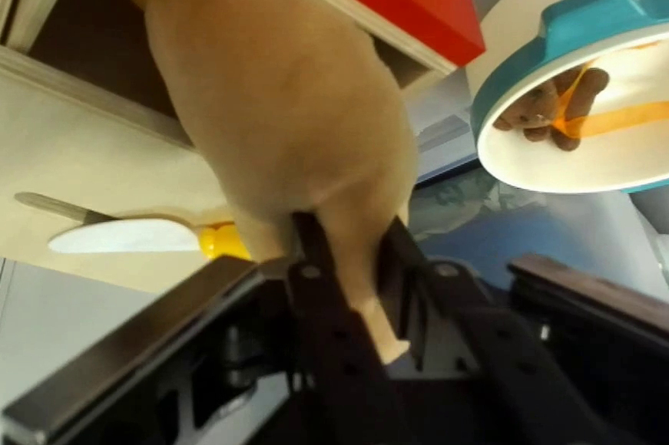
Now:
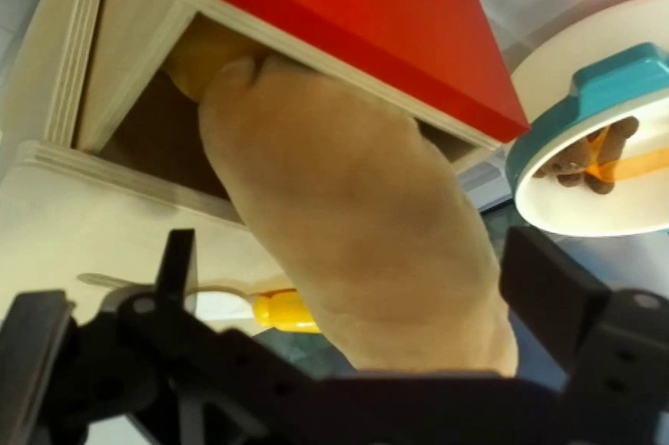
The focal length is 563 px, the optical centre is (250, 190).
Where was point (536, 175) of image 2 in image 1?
[501, 124]
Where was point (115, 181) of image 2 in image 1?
[43, 82]
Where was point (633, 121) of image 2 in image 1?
[603, 76]
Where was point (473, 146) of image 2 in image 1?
[426, 68]
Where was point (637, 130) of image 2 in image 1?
[607, 85]
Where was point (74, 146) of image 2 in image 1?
[2, 42]
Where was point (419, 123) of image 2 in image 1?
[370, 37]
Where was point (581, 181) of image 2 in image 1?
[546, 136]
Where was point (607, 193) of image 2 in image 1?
[572, 150]
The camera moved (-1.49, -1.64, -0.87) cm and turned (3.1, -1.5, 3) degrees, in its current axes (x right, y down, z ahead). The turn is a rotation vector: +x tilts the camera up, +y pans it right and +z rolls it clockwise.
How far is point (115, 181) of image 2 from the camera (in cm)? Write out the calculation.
In image 1: (43, 82)
Lens distortion: small
Corrected for the turn = (43, 82) rotated by (-3.1, 1.5, -3) degrees = (57, 124)
Disparity in x = 57 - 115 = -58 px
Pixels from centre = 57 - 250 = -193 px
Depth = (focal length · move right - pixels from centre · move ahead) / disparity = (563 · (-1.49) - (-193) · (-0.87)) / (-58) = (-838.87 - 167.91) / (-58) = -1006.78 / (-58) = 17.4 cm
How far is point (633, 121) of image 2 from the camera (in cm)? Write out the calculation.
In image 1: (603, 76)
Lens distortion: small
Corrected for the turn = (603, 76) rotated by (-3.1, 1.5, -3) degrees = (614, 87)
Disparity in y = 87 - 121 = -34 px
Pixels from centre = 87 - 190 = -103 px
Depth = (focal length · move down - pixels from centre · move ahead) / disparity = (563 · (-1.64) - (-103) · (-0.87)) / (-34) = (-923.32 - 89.61) / (-34) = -1012.93 / (-34) = 29.8 cm
